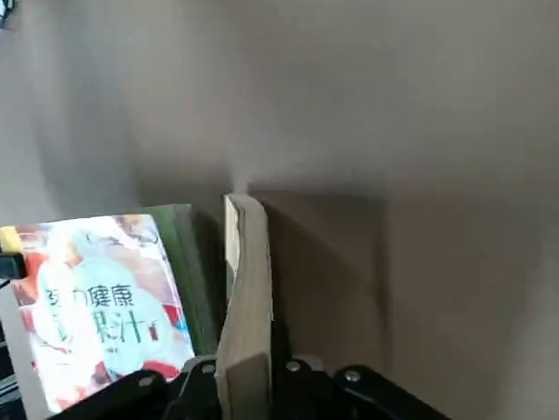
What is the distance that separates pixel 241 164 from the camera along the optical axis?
24.0 cm

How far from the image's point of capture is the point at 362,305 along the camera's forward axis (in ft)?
0.643

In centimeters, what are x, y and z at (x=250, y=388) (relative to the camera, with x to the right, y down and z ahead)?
(-0.9, 5.3, 10.4)

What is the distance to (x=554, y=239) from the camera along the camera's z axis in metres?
0.135

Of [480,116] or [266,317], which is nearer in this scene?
[266,317]

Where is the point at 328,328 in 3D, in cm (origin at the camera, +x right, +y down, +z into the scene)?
(3.0, 7.3, 21.5)

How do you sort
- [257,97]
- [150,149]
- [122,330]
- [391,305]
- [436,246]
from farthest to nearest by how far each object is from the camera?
[150,149] → [122,330] → [257,97] → [391,305] → [436,246]

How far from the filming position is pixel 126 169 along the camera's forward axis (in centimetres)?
34.8

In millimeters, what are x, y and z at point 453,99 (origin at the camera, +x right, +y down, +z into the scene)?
(74, -47, 149)

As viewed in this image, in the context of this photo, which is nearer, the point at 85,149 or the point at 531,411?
the point at 531,411

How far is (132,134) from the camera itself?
1.072 feet

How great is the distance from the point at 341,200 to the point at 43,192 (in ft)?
1.736

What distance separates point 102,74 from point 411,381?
0.367 metres

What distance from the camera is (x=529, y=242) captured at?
14.0cm

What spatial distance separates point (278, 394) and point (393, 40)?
0.152 metres

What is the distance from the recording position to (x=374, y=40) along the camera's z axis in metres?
0.165

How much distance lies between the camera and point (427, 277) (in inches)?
6.68

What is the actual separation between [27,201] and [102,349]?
1.557ft

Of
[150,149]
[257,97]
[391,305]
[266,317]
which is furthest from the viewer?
[150,149]

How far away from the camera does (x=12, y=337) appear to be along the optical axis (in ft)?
3.101

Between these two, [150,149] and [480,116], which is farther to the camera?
[150,149]

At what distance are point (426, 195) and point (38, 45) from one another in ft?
1.631

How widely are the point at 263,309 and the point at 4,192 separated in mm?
799
